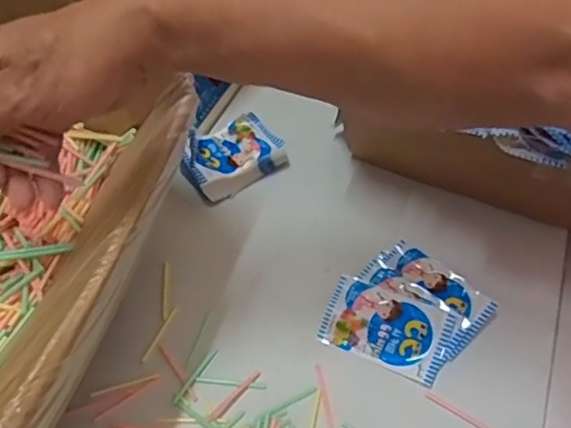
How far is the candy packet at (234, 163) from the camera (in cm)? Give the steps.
Opposite edges: (185, 178), (269, 130)
Actual span ≈ 10.4 cm
Span in pixels = √((269 - 185)² + (178 - 130)²) = 97 px
Focal length ≈ 580 px
Depth = focal length × actual span / span in pixels = 580 × 10.4 / 97 = 62.2 cm
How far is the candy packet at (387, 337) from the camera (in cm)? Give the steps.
Opposite edges: (325, 309), (443, 358)
Actual span ≈ 11.0 cm
Span in pixels = √((443 - 325)² + (358 - 309)²) = 128 px
Depth = focal length × actual span / span in pixels = 580 × 11.0 / 128 = 49.8 cm
